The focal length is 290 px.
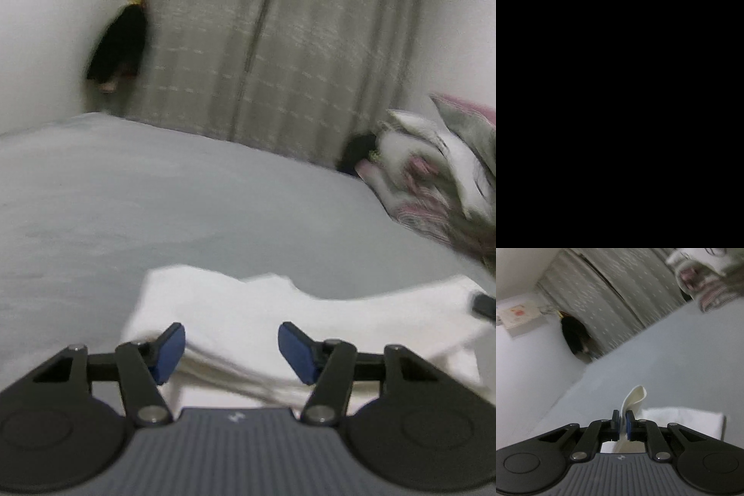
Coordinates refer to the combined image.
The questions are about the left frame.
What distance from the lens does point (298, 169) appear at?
3.495 ft

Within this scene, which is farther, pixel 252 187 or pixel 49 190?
pixel 252 187

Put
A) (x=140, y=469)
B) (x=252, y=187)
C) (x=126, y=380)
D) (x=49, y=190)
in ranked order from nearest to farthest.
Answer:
(x=140, y=469), (x=126, y=380), (x=49, y=190), (x=252, y=187)

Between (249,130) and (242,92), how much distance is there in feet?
1.070

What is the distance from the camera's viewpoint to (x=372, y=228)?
62.2 cm

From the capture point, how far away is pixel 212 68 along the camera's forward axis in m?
1.971

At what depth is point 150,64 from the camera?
1961mm

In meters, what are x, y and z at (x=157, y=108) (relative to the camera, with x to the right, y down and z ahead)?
(-0.765, -1.204, 2.130)

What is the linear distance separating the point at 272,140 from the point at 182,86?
90.2cm

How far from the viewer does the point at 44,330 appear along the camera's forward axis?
170mm

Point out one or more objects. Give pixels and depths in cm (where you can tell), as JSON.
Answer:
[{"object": "folded white garment", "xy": [262, 318]}, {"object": "pale curtain", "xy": [267, 69], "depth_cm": 195.0}, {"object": "grey bed", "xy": [77, 213], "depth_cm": 34.2}, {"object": "patterned pillow", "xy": [487, 137]}]

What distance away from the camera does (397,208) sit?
32.09 inches

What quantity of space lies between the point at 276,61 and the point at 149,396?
7.967 ft

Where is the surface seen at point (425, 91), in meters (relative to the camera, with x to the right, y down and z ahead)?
(1.495, -1.335, 1.764)

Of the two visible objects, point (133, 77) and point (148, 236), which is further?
point (133, 77)

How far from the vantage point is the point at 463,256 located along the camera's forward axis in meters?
0.693

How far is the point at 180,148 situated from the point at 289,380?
2.876 ft

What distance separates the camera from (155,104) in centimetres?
211.3
